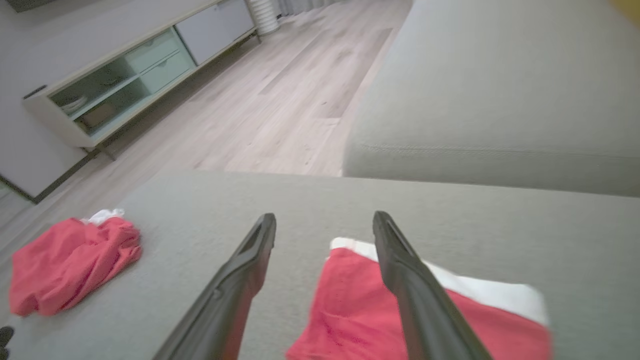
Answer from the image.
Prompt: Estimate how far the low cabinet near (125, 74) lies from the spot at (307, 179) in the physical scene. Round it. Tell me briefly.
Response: Roughly 7 feet in a straight line.

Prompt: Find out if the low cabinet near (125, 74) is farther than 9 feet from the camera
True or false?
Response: false

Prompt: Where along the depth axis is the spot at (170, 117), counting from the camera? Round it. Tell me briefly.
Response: Estimated at 6 feet.

